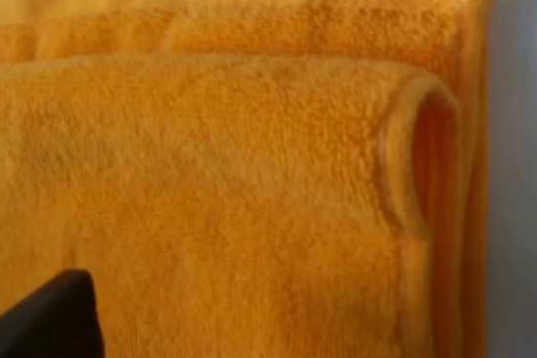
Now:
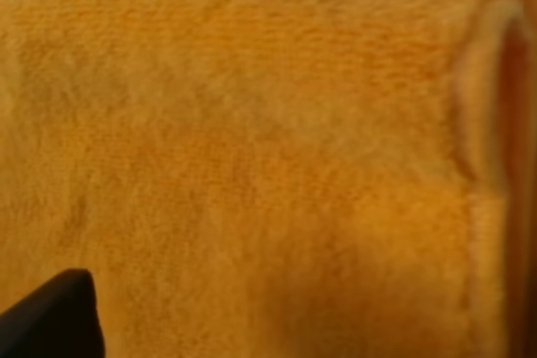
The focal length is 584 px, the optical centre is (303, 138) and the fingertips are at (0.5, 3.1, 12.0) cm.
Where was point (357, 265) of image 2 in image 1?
[310, 303]
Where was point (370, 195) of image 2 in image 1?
[320, 241]
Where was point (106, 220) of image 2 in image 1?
[94, 269]
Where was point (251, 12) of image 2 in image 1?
[217, 87]
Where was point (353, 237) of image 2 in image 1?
[307, 279]
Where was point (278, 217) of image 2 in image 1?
[244, 263]
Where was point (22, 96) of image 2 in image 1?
[22, 160]
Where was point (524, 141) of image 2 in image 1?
[451, 192]
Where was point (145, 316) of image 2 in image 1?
[126, 356]
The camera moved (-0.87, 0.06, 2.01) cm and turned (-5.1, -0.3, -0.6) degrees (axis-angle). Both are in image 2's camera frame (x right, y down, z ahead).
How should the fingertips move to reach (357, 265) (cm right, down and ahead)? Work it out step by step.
Match in image 1: (310, 303)
Lens distortion: small
Corrected for the turn = (310, 303) rotated by (5.1, 0.3, 0.6) degrees = (311, 248)
Disparity in x = 311 - 357 = -46 px
Pixels from centre = 311 - 303 = 8 px
Depth = (focal length * move right - pixels from centre * move ahead) / disparity = (584 * (-0.87) - 8 * 2.01) / (-46) = (-508.08 - 16.08) / (-46) = -524.16 / (-46) = 11.4 cm
Right of the camera = (x - centre x) * depth / focal length = (357 - 303) * 11.4 / 584 = 1.1 cm
Down from the camera = (y - centre y) * depth / focal length = (265 - 138) * 11.4 / 584 = 2.5 cm
From the fingertips = (right, down, depth) - fingertips = (1.1, 2.5, 11.4) - (0.5, 3.1, 12.0) = (0.6, -0.6, -0.6) cm
Between the fingers? yes
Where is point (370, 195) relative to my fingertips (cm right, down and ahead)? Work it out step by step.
Match in image 1: (320, 241)
Lens distortion: small
Corrected for the turn = (320, 241) rotated by (5.1, 0.3, 0.6) degrees = (322, 188)
Disparity in x = 322 - 370 = -48 px
Pixels from centre = 322 - 303 = 19 px
Depth = (focal length * move right - pixels from centre * move ahead) / disparity = (584 * (-0.87) - 19 * 2.01) / (-48) = (-508.08 - 38.19) / (-48) = -546.27 / (-48) = 11.4 cm
Right of the camera = (x - centre x) * depth / focal length = (370 - 303) * 11.4 / 584 = 1.3 cm
Down from the camera = (y - centre y) * depth / focal length = (195 - 138) * 11.4 / 584 = 1.1 cm
From the fingertips = (right, down, depth) - fingertips = (1.3, 1.1, 11.4) - (0.5, 3.1, 12.0) = (0.8, -2.0, -0.6) cm
Between the fingers? no
